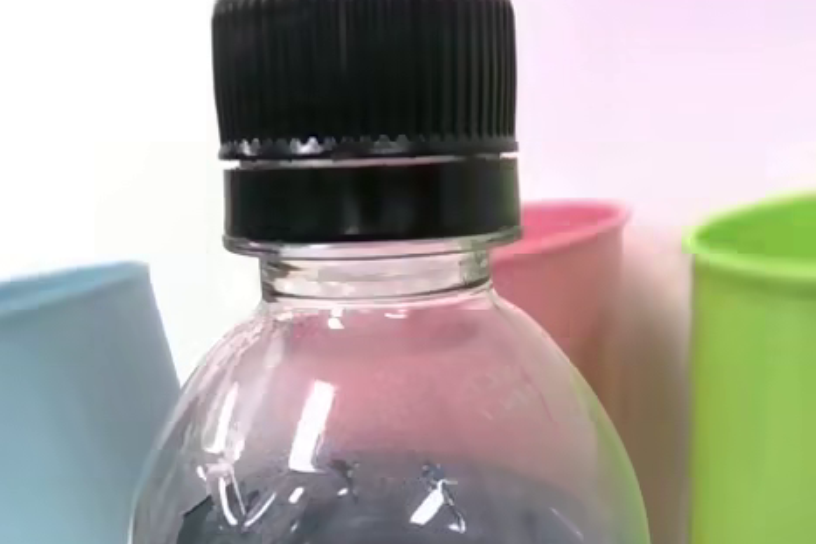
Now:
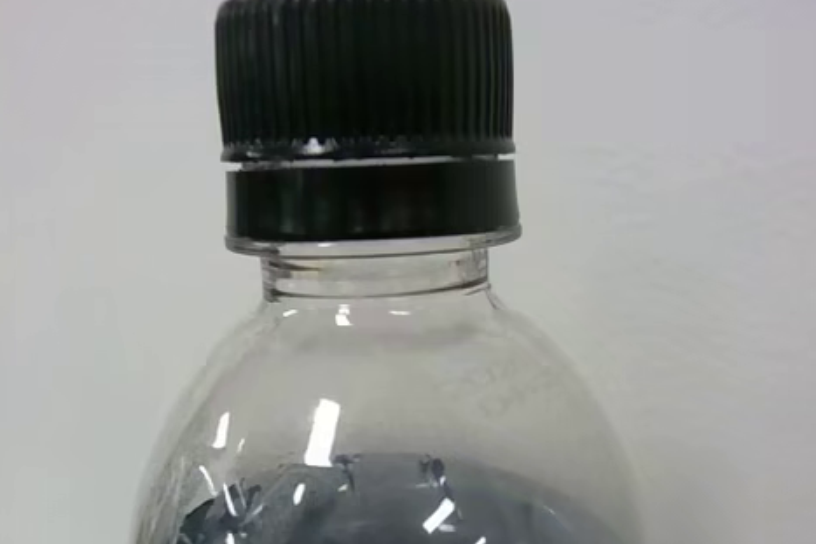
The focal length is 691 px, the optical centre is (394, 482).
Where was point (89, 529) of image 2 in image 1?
[208, 86]
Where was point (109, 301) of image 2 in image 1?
out of view
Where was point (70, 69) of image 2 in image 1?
out of view
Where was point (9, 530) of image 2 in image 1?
[144, 125]
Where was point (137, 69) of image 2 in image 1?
out of view
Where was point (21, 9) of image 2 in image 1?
out of view
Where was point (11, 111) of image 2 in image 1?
out of view
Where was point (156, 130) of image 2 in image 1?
out of view
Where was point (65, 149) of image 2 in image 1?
out of view
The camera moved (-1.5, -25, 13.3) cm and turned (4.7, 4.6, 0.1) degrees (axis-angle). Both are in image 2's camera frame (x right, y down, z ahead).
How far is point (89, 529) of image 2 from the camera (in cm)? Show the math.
Match in image 1: (208, 86)
Lens distortion: small
With the camera's turn undone = (208, 86) rotated by (-4.7, -4.6, -0.1) degrees = (156, 150)
Shift in y = 150 - 529 = -379 px
Pixels from centre = 150 - 482 = -332 px
Depth = (focal length * move down - pixels from centre * move ahead) / shift = (691 * (-25) - (-332) * 13.3) / (-379) = (-17275 - (-4415.6)) / (-379) = -12859.4 / (-379) = 33.9 cm
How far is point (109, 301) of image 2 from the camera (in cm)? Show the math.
Match in image 1: out of view, so can't triangulate
Estimated depth ~ 25.6 cm
